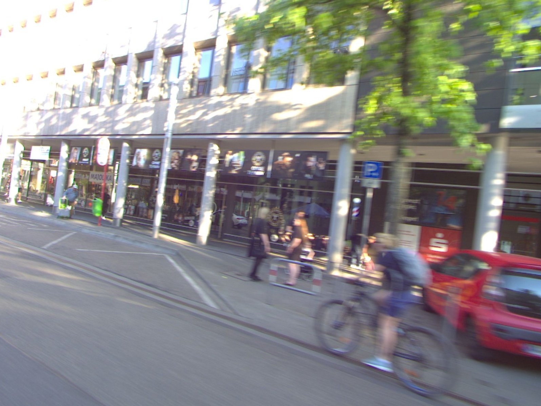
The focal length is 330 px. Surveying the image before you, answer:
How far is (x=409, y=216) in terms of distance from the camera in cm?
1166

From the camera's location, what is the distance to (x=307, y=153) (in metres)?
10.6

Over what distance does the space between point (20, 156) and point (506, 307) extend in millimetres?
24398

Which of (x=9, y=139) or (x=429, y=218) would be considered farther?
(x=9, y=139)

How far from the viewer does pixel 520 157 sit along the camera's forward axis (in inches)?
371

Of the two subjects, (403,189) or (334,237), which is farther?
(334,237)

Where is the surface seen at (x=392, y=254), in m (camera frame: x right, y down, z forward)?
(1.42, 0.58, 3.91)

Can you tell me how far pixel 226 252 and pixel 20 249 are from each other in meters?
5.80

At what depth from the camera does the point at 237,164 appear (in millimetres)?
11918

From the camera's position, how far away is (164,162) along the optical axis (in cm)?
1265

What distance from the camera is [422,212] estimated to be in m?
11.5

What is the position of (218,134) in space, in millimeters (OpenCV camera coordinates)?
(-1888, -2386, 12038)

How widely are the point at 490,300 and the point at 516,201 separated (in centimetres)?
1176

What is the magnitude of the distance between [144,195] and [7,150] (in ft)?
28.5

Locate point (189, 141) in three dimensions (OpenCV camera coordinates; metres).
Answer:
(-3.20, -2.36, 13.24)

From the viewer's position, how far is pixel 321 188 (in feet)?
54.0

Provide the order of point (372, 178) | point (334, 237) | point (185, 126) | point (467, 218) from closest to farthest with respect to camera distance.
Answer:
1. point (372, 178)
2. point (334, 237)
3. point (467, 218)
4. point (185, 126)

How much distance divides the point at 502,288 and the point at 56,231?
12852 millimetres

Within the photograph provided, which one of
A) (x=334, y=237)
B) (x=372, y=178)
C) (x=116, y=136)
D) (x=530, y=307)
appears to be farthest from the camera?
(x=116, y=136)

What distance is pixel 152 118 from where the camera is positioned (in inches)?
544

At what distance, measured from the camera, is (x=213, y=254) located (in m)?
10.5

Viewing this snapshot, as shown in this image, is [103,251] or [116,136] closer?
[103,251]

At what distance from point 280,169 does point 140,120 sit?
704 cm
